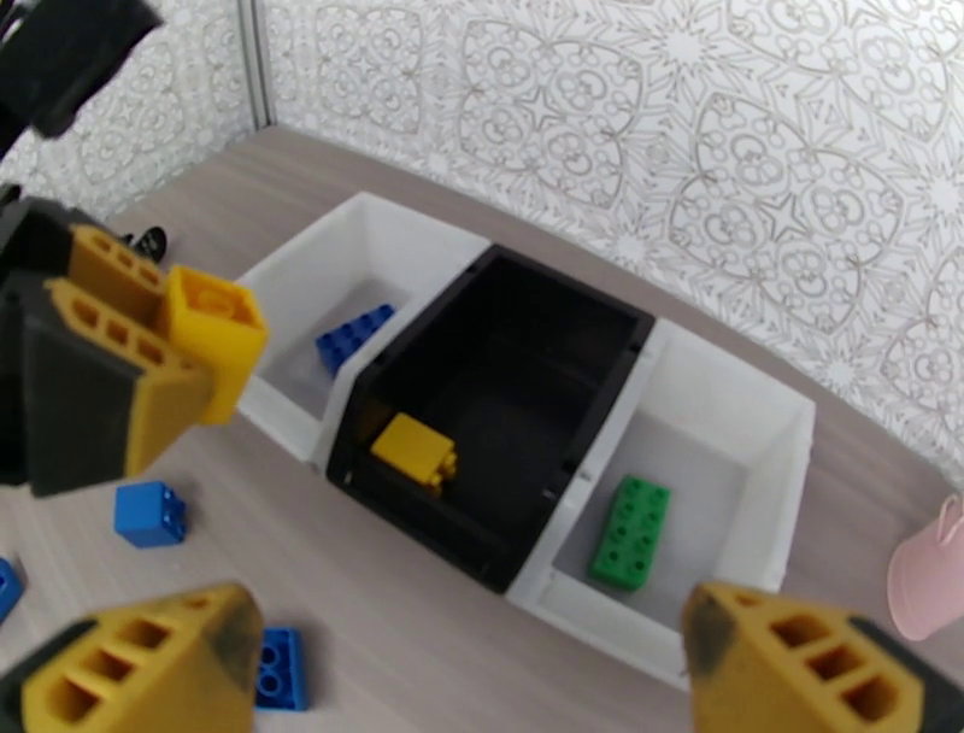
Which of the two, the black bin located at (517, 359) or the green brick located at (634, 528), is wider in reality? The black bin
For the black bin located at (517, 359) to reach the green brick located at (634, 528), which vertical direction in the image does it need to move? Down
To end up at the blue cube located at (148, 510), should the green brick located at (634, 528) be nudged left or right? Left
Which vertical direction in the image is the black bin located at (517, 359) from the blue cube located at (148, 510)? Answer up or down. Up
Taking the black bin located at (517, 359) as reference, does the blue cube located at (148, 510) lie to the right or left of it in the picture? Left
